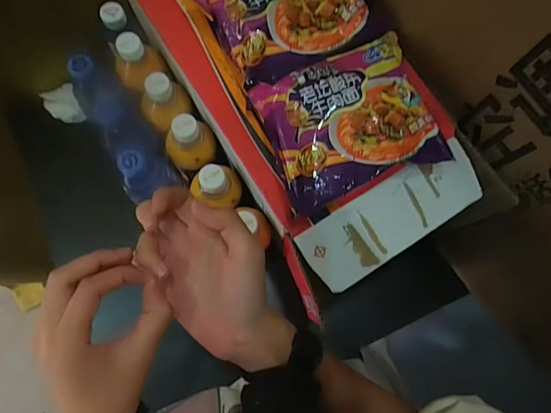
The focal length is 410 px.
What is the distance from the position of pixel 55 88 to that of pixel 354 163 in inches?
22.25

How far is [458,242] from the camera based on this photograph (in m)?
0.70

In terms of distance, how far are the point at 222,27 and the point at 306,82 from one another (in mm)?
109

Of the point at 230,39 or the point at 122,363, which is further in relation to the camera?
the point at 230,39

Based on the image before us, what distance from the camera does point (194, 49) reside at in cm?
45.6

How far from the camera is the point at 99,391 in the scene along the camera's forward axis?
258 millimetres

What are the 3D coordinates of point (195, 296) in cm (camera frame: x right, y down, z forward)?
(-6.0, 6.7, 30.3)

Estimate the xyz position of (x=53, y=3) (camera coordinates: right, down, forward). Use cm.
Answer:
(-34.1, -31.2, 62.4)

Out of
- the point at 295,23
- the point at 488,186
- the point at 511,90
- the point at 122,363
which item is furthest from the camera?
the point at 488,186

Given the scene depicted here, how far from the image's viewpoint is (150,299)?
0.28m

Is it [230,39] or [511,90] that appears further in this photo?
[230,39]

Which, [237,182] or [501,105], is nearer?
[501,105]

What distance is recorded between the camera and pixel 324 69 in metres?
0.39

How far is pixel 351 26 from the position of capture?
415 millimetres

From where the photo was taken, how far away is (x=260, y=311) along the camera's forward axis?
287 millimetres

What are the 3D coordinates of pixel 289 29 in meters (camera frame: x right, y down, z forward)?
(0.014, -0.177, 0.405)

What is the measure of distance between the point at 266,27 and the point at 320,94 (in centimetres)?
9.1

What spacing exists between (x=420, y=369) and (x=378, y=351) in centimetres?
29.9

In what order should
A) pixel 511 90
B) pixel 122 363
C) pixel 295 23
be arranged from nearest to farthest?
1. pixel 122 363
2. pixel 511 90
3. pixel 295 23

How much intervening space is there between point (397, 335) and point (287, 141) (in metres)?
0.78

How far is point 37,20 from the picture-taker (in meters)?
0.63

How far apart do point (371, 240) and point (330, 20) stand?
22.9cm

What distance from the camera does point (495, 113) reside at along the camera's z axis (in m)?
0.39
